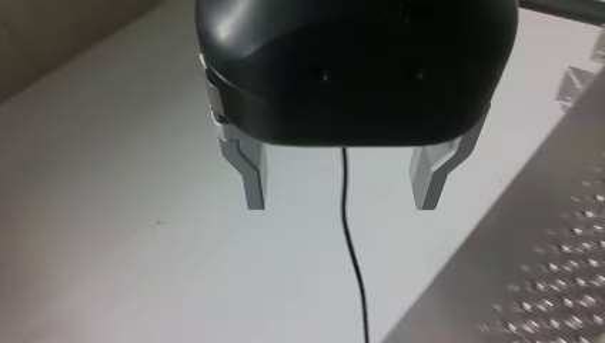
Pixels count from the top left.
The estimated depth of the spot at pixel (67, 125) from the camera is 1.653 meters.
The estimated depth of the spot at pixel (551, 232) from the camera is 0.345 meters.
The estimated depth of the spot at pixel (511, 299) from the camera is 0.317 meters.
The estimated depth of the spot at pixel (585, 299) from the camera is 0.308 meters.
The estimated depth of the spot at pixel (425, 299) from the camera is 0.328 meters.
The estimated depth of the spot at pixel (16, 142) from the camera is 1.645 meters.
